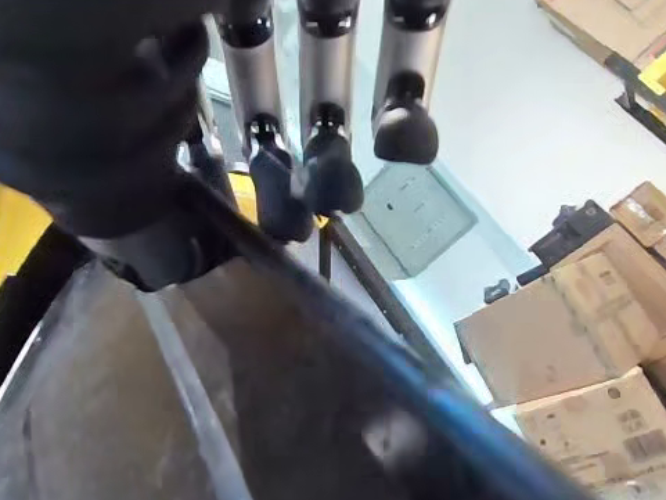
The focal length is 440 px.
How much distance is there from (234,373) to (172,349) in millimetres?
23

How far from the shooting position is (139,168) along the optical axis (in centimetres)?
6.4

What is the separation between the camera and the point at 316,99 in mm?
136

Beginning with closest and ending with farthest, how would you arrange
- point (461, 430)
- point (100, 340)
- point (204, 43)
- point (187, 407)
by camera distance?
point (204, 43) < point (461, 430) < point (187, 407) < point (100, 340)

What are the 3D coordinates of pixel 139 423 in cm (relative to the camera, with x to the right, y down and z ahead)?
(-5.7, 5.2, 12.1)

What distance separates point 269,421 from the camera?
0.105m

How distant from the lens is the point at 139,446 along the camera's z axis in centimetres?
11.7

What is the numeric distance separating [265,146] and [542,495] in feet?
0.371

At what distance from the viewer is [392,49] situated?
0.129m

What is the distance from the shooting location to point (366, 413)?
0.317ft

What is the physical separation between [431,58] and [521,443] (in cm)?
10.2

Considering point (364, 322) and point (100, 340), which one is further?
point (100, 340)

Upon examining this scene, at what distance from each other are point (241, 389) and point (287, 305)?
0.085ft

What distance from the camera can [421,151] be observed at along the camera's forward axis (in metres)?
0.139

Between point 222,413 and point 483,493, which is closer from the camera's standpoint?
point 483,493

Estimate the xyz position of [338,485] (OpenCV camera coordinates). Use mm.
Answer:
(1, 51, 94)

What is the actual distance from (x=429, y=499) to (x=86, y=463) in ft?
0.345

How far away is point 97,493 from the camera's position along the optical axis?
11.7 centimetres

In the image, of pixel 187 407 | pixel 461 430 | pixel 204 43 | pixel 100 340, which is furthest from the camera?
pixel 100 340

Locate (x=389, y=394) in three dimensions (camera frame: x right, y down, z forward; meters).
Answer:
(0.012, 0.031, 0.095)

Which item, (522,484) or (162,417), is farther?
(162,417)

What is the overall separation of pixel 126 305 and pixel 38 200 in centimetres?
8.7

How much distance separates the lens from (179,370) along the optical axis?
119 millimetres
